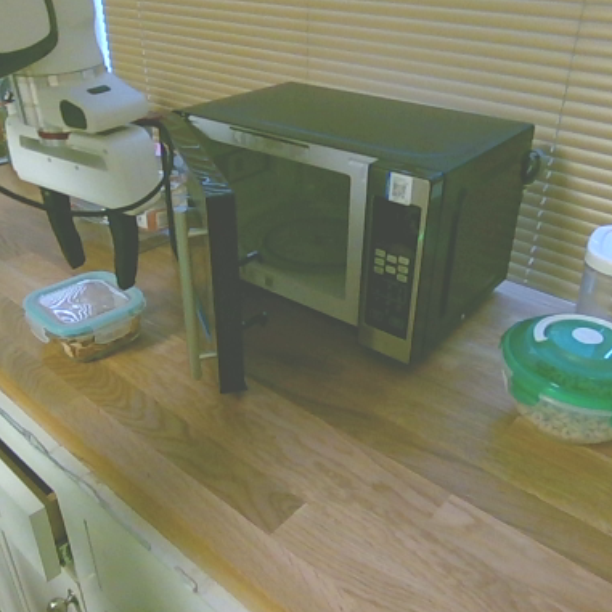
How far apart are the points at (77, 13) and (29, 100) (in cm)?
8.7
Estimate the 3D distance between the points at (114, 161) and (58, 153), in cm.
9.7
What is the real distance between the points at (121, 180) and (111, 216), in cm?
5.8
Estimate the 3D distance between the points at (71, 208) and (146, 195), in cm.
14.8
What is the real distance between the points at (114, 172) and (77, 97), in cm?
7.1
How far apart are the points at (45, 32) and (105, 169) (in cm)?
12.5
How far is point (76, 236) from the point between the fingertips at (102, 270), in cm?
5.0
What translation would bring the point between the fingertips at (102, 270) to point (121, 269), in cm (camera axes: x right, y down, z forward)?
3.3, 0.0, -4.4
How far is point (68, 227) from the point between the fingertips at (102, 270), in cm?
6.0
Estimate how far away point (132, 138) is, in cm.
56.4
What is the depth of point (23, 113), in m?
0.580
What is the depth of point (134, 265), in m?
0.661
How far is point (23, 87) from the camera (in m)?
0.560
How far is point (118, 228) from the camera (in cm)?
62.3
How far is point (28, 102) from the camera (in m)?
0.565
